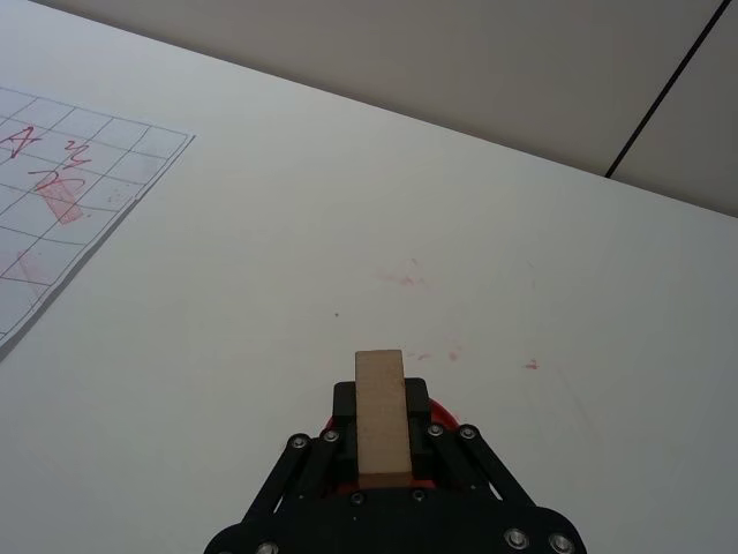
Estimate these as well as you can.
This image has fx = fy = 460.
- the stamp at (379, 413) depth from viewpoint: 15.0 centimetres
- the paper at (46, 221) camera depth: 23.9 centimetres
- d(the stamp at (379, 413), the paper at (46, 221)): 21.1 centimetres
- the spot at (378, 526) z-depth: 10.1 centimetres
